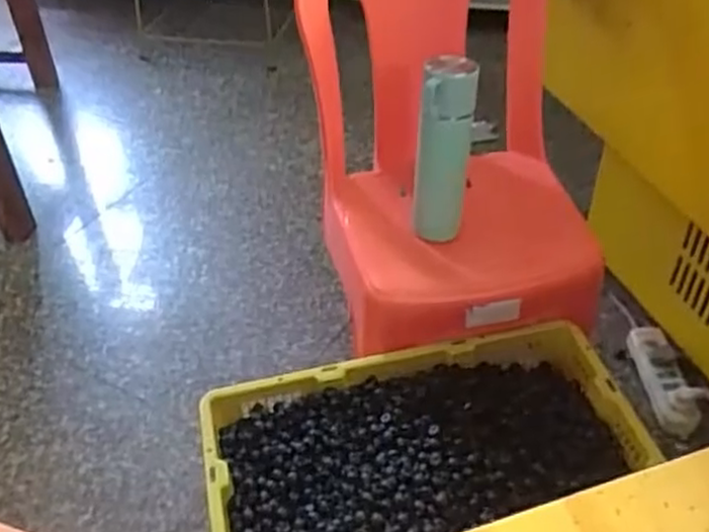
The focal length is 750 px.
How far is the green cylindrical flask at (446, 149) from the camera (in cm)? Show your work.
Edge pixels: (452, 55), (436, 242)
Actual span ≈ 23.9 cm
Span in pixels = √((452 − 436)² + (242 − 55)²) = 188 px
Distance from the camera = focal length × actual span ÷ span in pixels = 750 × 23.9 ÷ 188 = 95.3 cm
